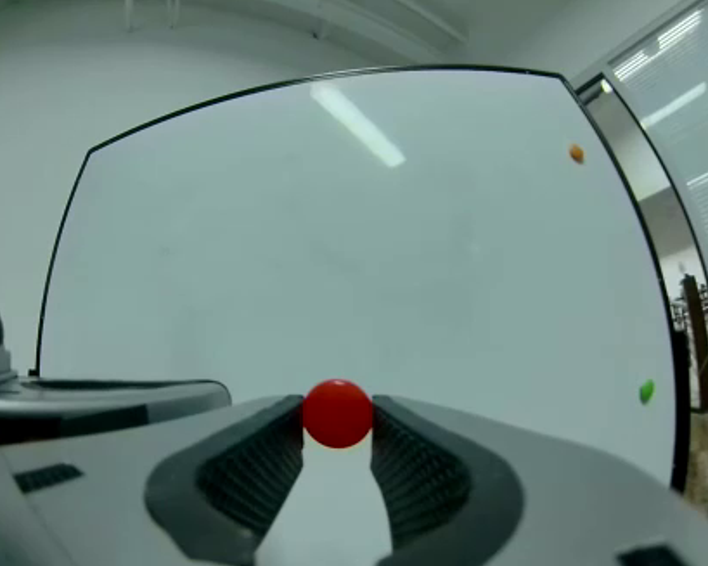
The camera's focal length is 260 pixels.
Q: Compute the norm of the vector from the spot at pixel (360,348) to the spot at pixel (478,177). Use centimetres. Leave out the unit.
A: 29.9
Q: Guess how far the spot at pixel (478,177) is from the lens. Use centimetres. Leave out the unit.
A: 35.4
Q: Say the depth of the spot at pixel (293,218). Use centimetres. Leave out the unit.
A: 35.2
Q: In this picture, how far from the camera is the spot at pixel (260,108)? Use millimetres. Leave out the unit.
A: 417
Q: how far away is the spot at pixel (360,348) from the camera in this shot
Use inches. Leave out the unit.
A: 12.0
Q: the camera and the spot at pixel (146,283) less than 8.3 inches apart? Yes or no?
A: no
